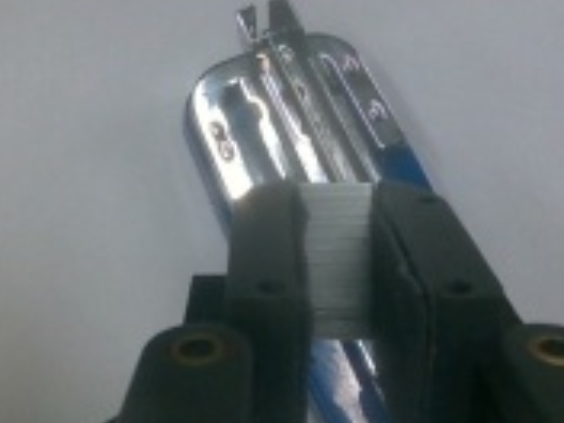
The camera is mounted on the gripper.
- What depth would a depth sensor at the camera report for the spot at pixel (520,306)?
- About 18.8 centimeters from the camera.
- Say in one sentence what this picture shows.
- A dark gripper has a ribbed silvery piece between its fingers, above a shiny chrome and blue object on a pale surface.
- Distance from the spot seen at (283,123) to the spot at pixel (190,213)?
- It's about 3.9 centimeters.
- Say the depth of the spot at pixel (174,113).
- The spot at pixel (174,113) sits about 21.8 centimeters away.
- What's the camera depth reading for the spot seen at (283,123)?
- I'd estimate 19.0 centimeters.
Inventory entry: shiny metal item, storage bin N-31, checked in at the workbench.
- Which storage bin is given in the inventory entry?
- Bin N-31
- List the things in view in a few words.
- Dark gripper, ribbed silvery piece, chrome and blue object, pale surface
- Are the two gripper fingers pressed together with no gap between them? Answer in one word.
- No
